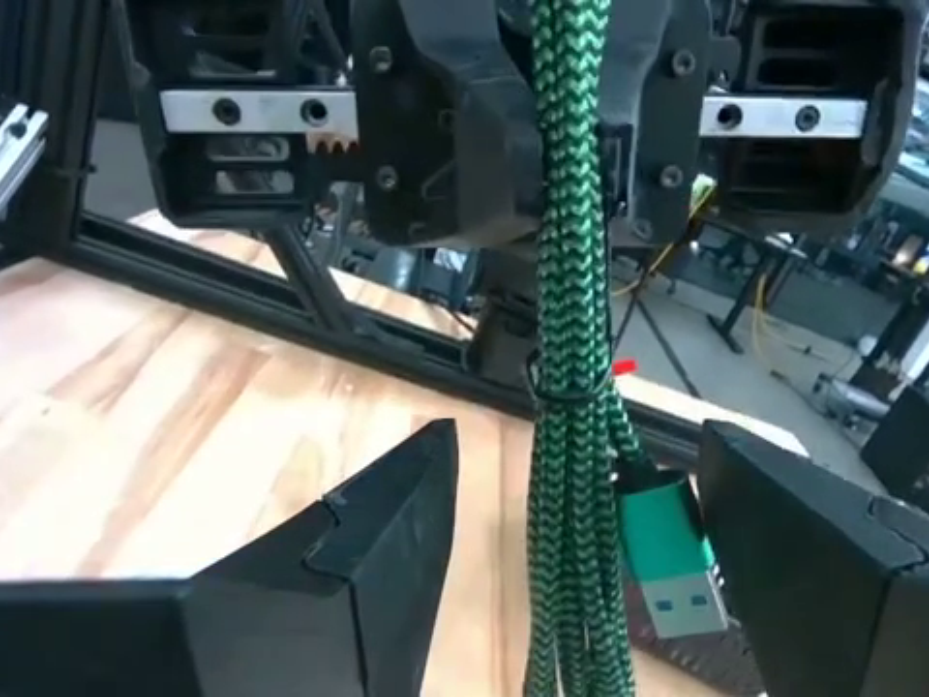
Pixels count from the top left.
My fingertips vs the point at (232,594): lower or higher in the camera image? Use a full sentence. The fingertips are higher in the camera image.
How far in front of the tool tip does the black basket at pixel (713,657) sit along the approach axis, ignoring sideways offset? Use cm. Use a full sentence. Moving straight along its axis, the tool tip reaches the level of the black basket at pixel (713,657) after 16.2 centimetres.
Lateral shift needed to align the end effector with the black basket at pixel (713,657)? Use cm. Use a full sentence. The arm's lateral step to align the jaws with the black basket at pixel (713,657) is 8.7 centimetres right.
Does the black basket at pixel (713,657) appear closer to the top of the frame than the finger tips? No.
